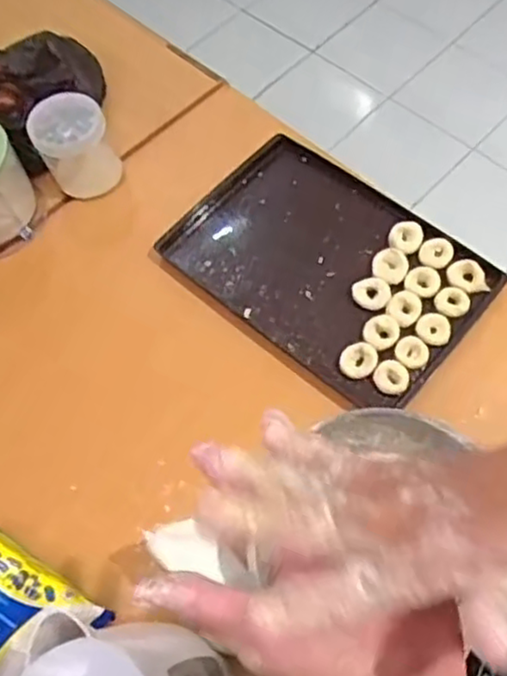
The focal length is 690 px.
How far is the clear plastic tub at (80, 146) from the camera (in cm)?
85.0
